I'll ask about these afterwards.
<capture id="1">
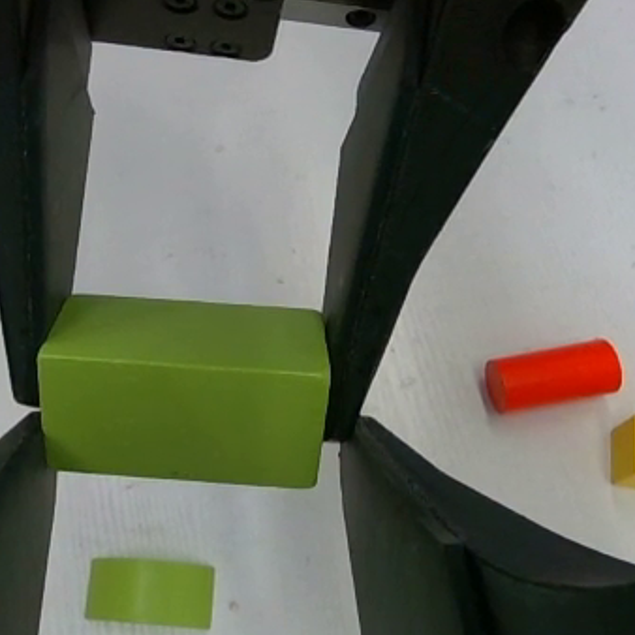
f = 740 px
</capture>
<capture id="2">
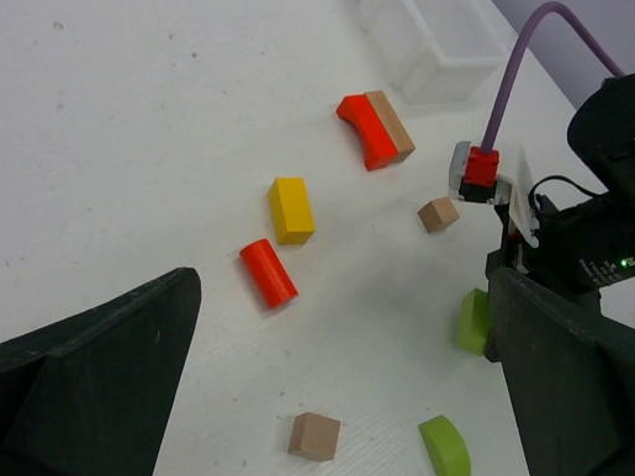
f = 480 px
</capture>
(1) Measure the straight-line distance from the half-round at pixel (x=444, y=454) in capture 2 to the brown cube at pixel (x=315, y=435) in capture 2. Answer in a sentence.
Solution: The actual distance between the half-round at pixel (x=444, y=454) in capture 2 and the brown cube at pixel (x=315, y=435) in capture 2 is close to 4.4 in.
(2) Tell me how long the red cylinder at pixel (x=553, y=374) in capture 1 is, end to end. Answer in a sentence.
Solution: The real-world length of the red cylinder at pixel (x=553, y=374) in capture 1 comes to approximately 2.3 in.
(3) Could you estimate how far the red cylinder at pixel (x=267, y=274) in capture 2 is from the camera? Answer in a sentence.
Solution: The red cylinder at pixel (x=267, y=274) in capture 2 appears at a camera distance of 14.4 in.
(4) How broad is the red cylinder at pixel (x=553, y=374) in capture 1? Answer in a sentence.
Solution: A gripper closing on the red cylinder at pixel (x=553, y=374) in capture 1 needs an opening of about 1.0 in.
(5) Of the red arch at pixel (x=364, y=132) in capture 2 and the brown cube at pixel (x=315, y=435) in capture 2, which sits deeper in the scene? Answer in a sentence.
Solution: Of the red arch at pixel (x=364, y=132) in capture 2 and the brown cube at pixel (x=315, y=435) in capture 2, the more remote from the camera is the red arch.
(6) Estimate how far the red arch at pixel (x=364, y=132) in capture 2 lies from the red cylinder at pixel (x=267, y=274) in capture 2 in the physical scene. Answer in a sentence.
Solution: Taking depth into account, the red cylinder at pixel (x=267, y=274) in capture 2 and the red arch at pixel (x=364, y=132) in capture 2 are 7.5 in apart.
